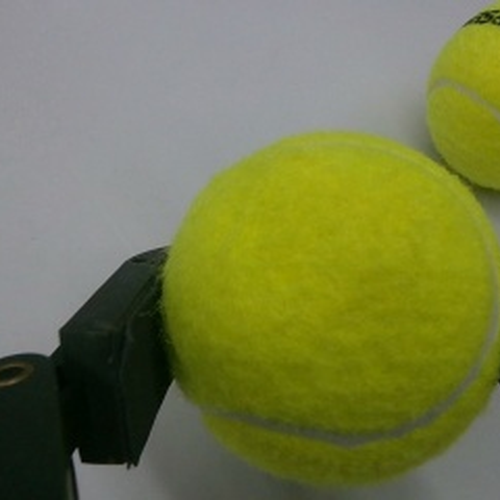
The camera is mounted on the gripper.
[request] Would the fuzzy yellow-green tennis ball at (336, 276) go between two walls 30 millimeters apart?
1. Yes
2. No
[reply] 2. No
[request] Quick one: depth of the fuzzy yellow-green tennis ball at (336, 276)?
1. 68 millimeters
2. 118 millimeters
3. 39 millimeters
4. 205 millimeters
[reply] 1. 68 millimeters
